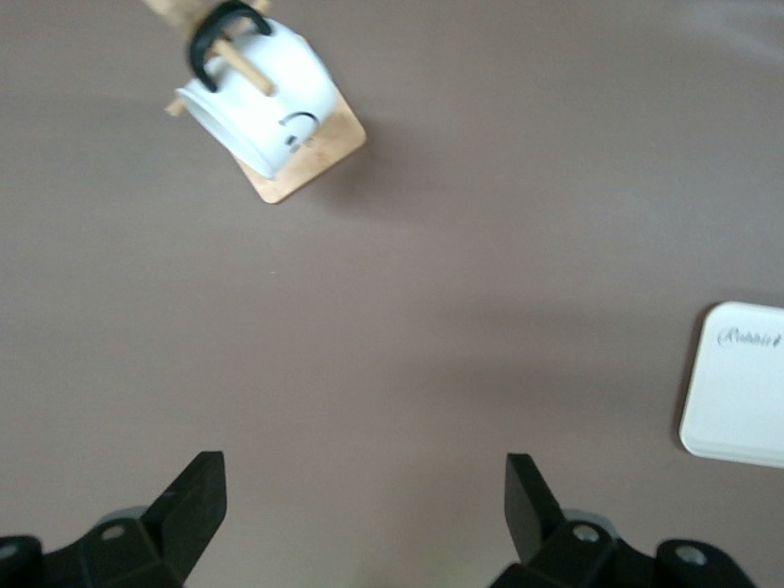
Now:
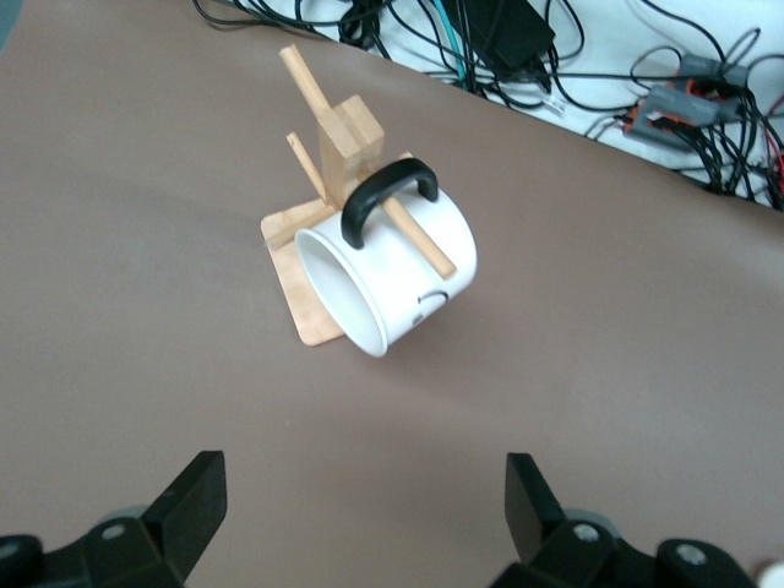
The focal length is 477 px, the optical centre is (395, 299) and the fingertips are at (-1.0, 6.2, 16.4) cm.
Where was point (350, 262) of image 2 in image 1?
[214, 106]
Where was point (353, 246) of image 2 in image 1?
[211, 92]
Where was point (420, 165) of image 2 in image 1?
[238, 4]
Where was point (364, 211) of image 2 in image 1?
[200, 57]
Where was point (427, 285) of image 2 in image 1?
[283, 110]
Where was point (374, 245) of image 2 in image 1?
[228, 86]
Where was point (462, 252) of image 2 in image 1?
[308, 75]
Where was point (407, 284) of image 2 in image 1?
[265, 113]
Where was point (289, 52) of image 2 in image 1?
out of view
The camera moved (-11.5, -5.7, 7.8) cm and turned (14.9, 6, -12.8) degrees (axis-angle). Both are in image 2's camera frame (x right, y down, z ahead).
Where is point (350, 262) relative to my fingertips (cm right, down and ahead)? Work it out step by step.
Same point in image 1: (214, 106)
Lens distortion: small
Corrected for the turn = (214, 106) rotated by (-14.9, -6, 12.8) degrees = (204, 195)
Disparity in x = 204 - 350 = -146 px
Pixels from centre = 204 - 395 = -191 px
Depth = (focal length * move right - pixels from centre * move ahead) / disparity = (477 * (-11.5) - (-191) * 7.8) / (-146) = (-5485.5 - (-1489.8)) / (-146) = -3995.7 / (-146) = 27.4 cm
Right of the camera = (x - centre x) * depth / focal length = (350 - 395) * 27.4 / 477 = -2.6 cm
Down from the camera = (y - centre y) * depth / focal length = (262 - 299) * 27.4 / 477 = -2.1 cm
Offset = (right, down, depth) - fingertips = (-2.6, -2.1, 27.4) - (-1.0, 6.2, 16.4) = (-1.6, -8.3, 11.0) cm
If I closed now, would that point be between the fingertips? no
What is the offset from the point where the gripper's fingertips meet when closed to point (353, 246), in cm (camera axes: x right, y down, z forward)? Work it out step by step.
Same point in image 1: (211, 92)
Lens distortion: small
Corrected for the turn = (211, 92) rotated by (-14.9, -6, 12.8) degrees = (206, 183)
Disparity in x = 206 - 353 = -147 px
Pixels from centre = 206 - 395 = -189 px
Depth = (focal length * move right - pixels from centre * move ahead) / disparity = (477 * (-11.5) - (-189) * 7.8) / (-147) = (-5485.5 - (-1474.2)) / (-147) = -4011.3 / (-147) = 27.3 cm
Right of the camera = (x - centre x) * depth / focal length = (353 - 395) * 27.3 / 477 = -2.4 cm
Down from the camera = (y - centre y) * depth / focal length = (246 - 299) * 27.3 / 477 = -3.0 cm
Offset = (right, down, depth) - fingertips = (-2.4, -3.0, 27.3) - (-1.0, 6.2, 16.4) = (-1.4, -9.2, 10.9) cm
If I closed now, would that point be between the fingertips? no
